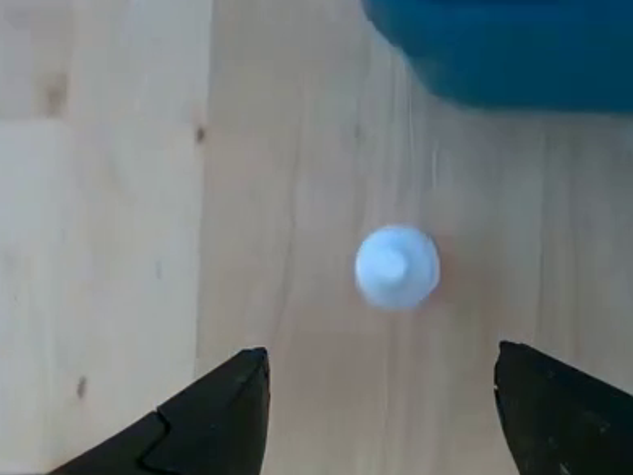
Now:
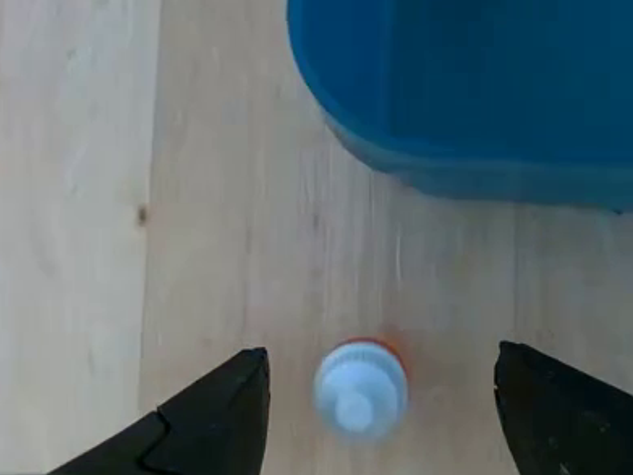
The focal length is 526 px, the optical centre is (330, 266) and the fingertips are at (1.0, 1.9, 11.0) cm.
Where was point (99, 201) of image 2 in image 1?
[162, 124]
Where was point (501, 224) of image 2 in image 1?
[531, 133]
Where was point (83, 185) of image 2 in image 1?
[147, 110]
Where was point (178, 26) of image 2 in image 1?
out of view
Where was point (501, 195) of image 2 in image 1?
[531, 97]
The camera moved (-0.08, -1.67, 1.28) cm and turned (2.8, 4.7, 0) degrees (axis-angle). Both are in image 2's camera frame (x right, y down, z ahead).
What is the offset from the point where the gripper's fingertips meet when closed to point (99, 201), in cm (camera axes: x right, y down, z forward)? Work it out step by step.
Match in image 1: (162, 124)
Lens distortion: small
Without the rotation = (162, 124) rotated by (-2.8, -4.7, 0) degrees = (115, 147)
Shift in y = 147 - 201 = -54 px
Pixels from centre = 147 - 266 = -119 px
Depth = (focal length * move down - pixels from centre * move ahead) / shift = (526 * (-1.67) - (-119) * 1.28) / (-54) = (-878.42 - (-152.32)) / (-54) = -726.1 / (-54) = 13.4 cm
Right of the camera = (x - centre x) * depth / focal length = (99 - 330) * 13.4 / 526 = -5.9 cm
Down from the camera = (y - centre y) * depth / focal length = (201 - 266) * 13.4 / 526 = -1.7 cm
From the fingertips = (right, down, depth) - fingertips = (-5.9, -1.7, 13.4) - (1.0, 1.9, 11.0) = (-6.9, -3.6, 2.4) cm
Between the fingers? no
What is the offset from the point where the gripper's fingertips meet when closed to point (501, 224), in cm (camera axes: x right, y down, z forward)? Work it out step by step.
Match in image 1: (531, 133)
Lens distortion: small
Without the rotation = (531, 133) rotated by (-2.8, -4.7, 0) degrees = (481, 163)
Shift in y = 163 - 224 = -61 px
Pixels from centre = 163 - 266 = -103 px
Depth = (focal length * move down - pixels from centre * move ahead) / shift = (526 * (-1.67) - (-103) * 1.28) / (-61) = (-878.42 - (-131.84)) / (-61) = -746.58 / (-61) = 12.2 cm
Right of the camera = (x - centre x) * depth / focal length = (501 - 330) * 12.2 / 526 = 4.0 cm
Down from the camera = (y - centre y) * depth / focal length = (224 - 266) * 12.2 / 526 = -1.0 cm
From the fingertips = (right, down, depth) - fingertips = (4.0, -1.0, 12.2) - (1.0, 1.9, 11.0) = (3.0, -2.9, 1.2) cm
Between the fingers? no
